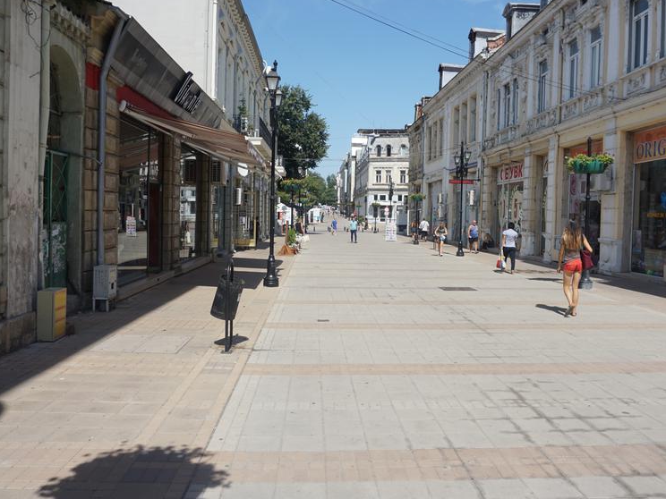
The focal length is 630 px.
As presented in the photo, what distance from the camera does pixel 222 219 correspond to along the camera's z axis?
85.5ft

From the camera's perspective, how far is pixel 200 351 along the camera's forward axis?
8030mm

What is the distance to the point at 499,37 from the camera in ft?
118

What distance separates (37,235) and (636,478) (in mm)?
7333

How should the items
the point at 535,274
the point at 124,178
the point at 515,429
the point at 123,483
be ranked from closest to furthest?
the point at 123,483 < the point at 515,429 < the point at 124,178 < the point at 535,274

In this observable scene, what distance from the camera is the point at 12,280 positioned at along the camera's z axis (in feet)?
25.5

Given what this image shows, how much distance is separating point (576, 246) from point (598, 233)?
34.7ft

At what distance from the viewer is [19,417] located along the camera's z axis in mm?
5464

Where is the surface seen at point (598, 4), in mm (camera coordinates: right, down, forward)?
(8848, -8196, 20444)

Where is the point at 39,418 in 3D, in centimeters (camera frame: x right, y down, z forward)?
(-242, 139, 545)

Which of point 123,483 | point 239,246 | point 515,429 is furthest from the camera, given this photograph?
point 239,246

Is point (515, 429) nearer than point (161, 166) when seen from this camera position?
Yes

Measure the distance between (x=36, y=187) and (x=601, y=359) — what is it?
24.8ft

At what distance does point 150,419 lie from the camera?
5.44 metres

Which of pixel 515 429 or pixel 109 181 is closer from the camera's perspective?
pixel 515 429

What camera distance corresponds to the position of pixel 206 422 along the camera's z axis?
5407 mm

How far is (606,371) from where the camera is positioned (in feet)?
24.0

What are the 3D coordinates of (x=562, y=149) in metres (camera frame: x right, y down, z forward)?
(8.67, -3.77, 23.38)

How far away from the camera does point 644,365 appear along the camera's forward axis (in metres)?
7.64

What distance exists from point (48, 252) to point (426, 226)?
112 ft

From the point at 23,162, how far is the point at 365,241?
35.8 meters

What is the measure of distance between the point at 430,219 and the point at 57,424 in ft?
147

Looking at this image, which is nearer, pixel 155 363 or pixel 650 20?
pixel 155 363
